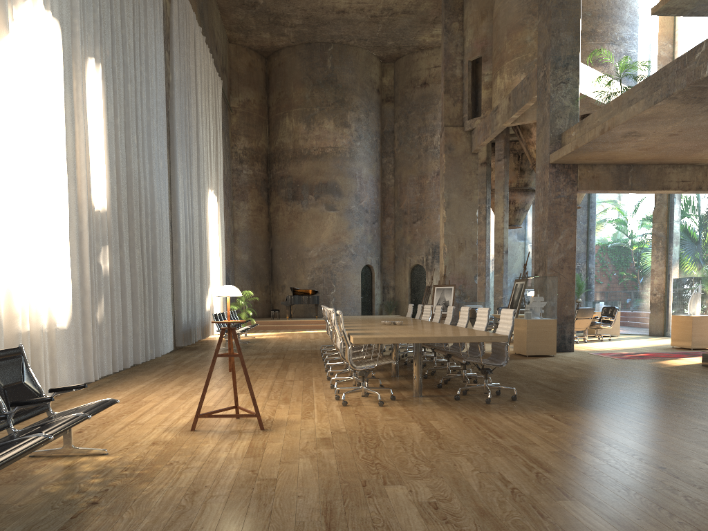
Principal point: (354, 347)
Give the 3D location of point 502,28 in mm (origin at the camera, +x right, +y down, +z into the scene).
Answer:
(4005, -8573, 16332)

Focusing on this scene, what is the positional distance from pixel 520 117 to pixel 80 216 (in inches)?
474

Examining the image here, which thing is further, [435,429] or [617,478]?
[435,429]

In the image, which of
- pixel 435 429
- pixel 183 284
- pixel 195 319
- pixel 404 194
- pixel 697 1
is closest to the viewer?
pixel 435 429

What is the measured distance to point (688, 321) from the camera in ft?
42.6

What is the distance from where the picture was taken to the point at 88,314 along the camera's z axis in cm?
794

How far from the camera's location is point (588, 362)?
34.9ft

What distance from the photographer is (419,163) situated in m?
26.0

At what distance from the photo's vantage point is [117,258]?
918 centimetres

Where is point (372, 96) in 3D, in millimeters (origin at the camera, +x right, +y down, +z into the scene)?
(783, -10736, 25966)

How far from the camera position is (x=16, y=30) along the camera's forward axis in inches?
243

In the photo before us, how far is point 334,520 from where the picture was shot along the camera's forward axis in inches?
125

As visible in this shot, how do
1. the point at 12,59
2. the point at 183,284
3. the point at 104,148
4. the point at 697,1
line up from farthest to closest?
the point at 183,284
the point at 697,1
the point at 104,148
the point at 12,59

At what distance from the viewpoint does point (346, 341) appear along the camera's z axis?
21.4 feet

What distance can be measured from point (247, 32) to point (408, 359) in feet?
60.0

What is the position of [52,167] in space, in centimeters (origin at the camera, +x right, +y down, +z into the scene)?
(-346, -206, 696)

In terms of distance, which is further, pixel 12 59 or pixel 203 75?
pixel 203 75

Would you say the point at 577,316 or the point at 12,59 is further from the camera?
the point at 577,316

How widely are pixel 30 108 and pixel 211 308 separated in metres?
11.9

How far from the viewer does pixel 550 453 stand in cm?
450

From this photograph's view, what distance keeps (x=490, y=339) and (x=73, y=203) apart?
17.5 ft

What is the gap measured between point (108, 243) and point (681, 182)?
36.7 feet

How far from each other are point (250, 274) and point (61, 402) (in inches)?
764
